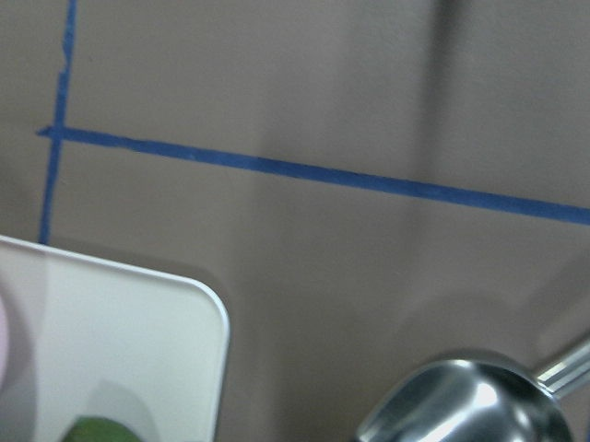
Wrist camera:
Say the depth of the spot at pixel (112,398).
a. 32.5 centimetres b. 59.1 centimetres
a

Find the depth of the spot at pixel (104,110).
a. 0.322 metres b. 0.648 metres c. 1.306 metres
a

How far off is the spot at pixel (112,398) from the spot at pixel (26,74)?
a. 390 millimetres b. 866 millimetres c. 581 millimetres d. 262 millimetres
d

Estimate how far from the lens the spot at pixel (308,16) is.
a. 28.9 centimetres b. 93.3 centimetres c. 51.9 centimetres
a

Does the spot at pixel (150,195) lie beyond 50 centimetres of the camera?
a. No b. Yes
a

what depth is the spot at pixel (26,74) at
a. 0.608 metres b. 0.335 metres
b

